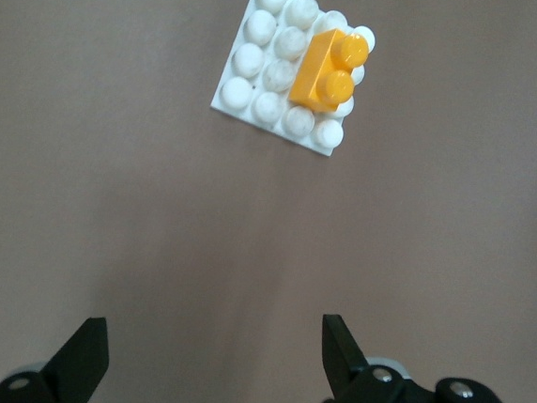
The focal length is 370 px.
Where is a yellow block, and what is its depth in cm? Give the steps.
Location: (323, 85)
Opposite edges: (314, 110), (344, 34)
Span in pixels = sqrt((344 - 314)**2 + (110 - 34)**2) = 82 px
Actual span ~ 6.6 cm
Distance from the camera = focal length * actual span / span in pixels = 370 * 6.6 / 82 = 29.8 cm
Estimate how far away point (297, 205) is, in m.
0.361
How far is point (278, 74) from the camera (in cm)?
32.7
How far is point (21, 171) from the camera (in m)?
0.295
